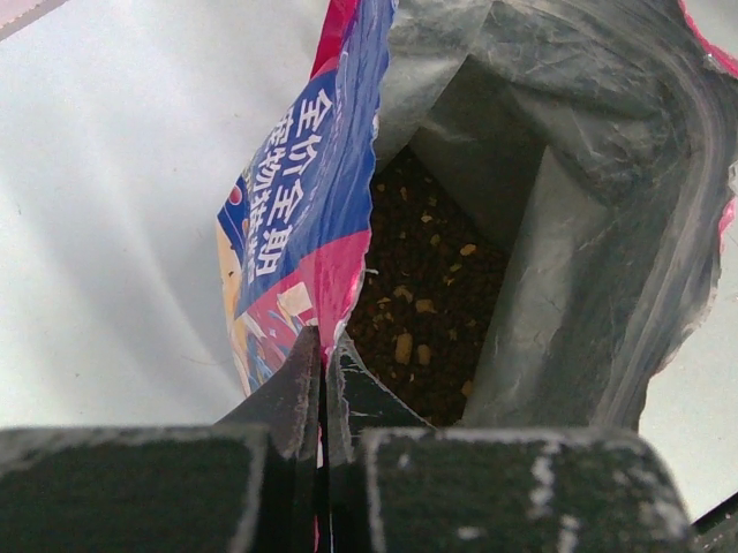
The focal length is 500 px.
Query: How far from the camera would you say the point at 322,385 is, in inches? Round it. Number only.
Result: 4
Query: How far from the camera would you say the point at 257,345 is, in inches? Round it. Number only.
Result: 7
Query: How far from the camera would you say the point at 717,316 is, in inches? Round it. Number only.
Result: 17
Query: How far from the camera would you say the point at 110,341 is, in inches? Round it. Number only.
Result: 16
Query: How far from the camera would you say the point at 676,135 is, in inches? Round it. Number only.
Result: 7
Query: How far from the camera would you say the point at 684,360 is, in inches? Round it. Number only.
Result: 16
